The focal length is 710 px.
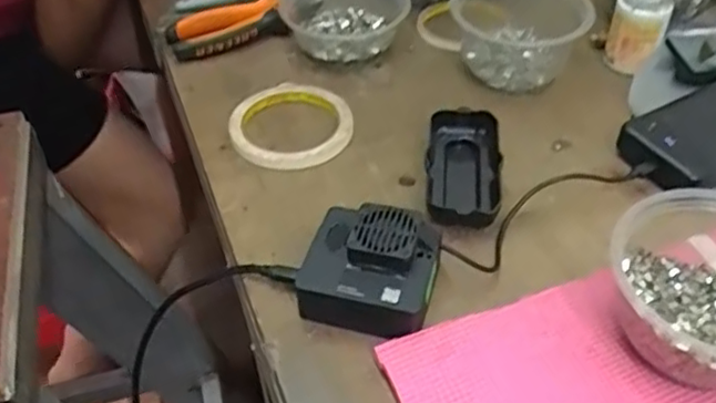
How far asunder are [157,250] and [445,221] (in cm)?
55.1

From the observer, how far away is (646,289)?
39.9cm

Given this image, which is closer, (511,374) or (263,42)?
(511,374)

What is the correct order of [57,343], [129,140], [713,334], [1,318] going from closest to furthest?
[713,334]
[1,318]
[129,140]
[57,343]

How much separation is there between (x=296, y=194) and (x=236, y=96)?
117 mm

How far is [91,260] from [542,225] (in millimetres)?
501

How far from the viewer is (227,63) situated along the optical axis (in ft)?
2.072

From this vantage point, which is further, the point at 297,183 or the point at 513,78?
the point at 513,78

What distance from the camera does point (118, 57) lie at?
1.032 m

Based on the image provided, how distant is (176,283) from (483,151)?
0.638m

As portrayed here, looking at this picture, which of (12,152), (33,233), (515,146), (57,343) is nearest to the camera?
(515,146)

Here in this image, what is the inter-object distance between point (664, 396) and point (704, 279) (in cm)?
8.1

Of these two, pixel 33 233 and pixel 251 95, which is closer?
pixel 251 95

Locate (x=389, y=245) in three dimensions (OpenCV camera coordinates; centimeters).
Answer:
(1.9, 2.6, 42.5)

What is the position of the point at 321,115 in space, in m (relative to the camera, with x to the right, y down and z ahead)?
(-0.029, -0.069, 0.569)

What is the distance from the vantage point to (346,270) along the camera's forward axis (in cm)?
43.0

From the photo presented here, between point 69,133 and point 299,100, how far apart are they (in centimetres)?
57.7

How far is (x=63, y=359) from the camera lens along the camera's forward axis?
40.02 inches

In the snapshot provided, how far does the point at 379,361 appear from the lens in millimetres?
408

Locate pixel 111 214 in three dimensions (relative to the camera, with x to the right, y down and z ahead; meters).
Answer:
(-0.301, 0.016, 0.859)

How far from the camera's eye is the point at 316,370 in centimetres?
41.8

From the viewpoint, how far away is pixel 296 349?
43.1 cm

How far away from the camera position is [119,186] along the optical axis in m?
0.830
